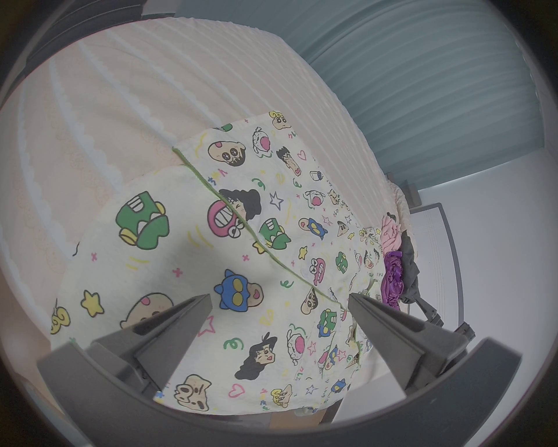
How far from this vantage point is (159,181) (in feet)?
0.380

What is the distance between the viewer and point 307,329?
19.7 centimetres

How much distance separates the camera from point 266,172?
0.212 metres

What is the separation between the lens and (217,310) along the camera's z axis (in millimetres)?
129

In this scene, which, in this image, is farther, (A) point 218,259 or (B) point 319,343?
(B) point 319,343

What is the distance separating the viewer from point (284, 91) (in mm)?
343

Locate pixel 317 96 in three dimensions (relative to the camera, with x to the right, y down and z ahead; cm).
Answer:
(16.9, -54.5, 51.9)

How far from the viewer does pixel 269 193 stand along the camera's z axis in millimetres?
206

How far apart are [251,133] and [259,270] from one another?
0.673 feet

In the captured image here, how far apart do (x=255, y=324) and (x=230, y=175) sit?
17.5 cm

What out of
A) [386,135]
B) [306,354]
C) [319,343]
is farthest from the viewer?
[386,135]

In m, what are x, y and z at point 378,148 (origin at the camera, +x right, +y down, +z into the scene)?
(0.972, -0.722, 1.203)

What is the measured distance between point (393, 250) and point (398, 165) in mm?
1362

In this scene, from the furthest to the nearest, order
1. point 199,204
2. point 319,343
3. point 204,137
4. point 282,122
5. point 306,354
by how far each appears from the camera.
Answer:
point 282,122, point 319,343, point 306,354, point 204,137, point 199,204

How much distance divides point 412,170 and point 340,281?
182.9cm

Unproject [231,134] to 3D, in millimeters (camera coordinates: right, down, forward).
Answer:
(-67, -127, 191)

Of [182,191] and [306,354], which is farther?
[306,354]

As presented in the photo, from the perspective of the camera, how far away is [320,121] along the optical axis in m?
0.439

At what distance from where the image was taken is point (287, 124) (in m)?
0.274

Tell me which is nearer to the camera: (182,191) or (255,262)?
(182,191)

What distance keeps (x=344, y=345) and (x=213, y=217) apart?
13.46 inches

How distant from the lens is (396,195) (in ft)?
3.644

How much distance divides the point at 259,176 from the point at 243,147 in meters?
0.049
